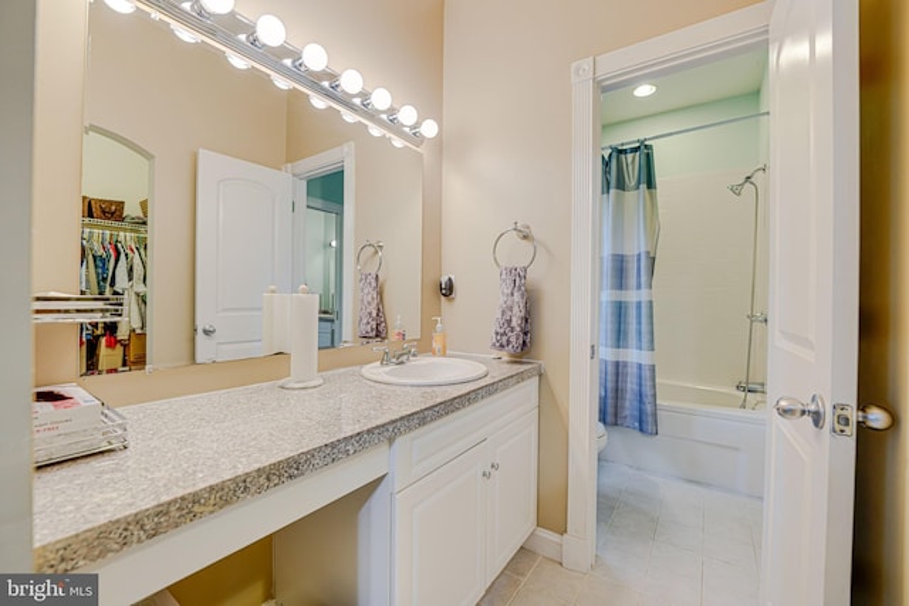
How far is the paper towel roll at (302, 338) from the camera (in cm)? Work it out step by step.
Opposite edges: (306, 287), (296, 389)
Real span ≈ 34.0 cm
Span in the image = √((306 - 296)² + (389 - 287)²) = 102 px
Focal length ≈ 380 px
Depth = focal length · real span / span in the image = 380 · 34.0 / 102 = 126.7 cm
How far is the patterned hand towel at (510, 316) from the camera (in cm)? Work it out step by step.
Opposite edges: (517, 266), (509, 356)
Real span ≈ 41.8 cm
Span in the image = √((517 - 509)² + (356 - 266)²) = 90 px
Depth = focal length · real span / span in the image = 380 · 41.8 / 90 = 176.5 cm
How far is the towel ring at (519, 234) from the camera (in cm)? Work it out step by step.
Opposite edges: (527, 224), (527, 269)
Real span ≈ 21.1 cm
Span in the image = 269 - 224 = 45 px
Depth = focal length · real span / span in the image = 380 · 21.1 / 45 = 178.2 cm
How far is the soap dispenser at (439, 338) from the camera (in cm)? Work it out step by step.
Opposite edges: (439, 316), (439, 356)
Real span ≈ 19.9 cm
Span in the image = 356 - 316 = 40 px
Depth = focal length · real span / span in the image = 380 · 19.9 / 40 = 189.0 cm
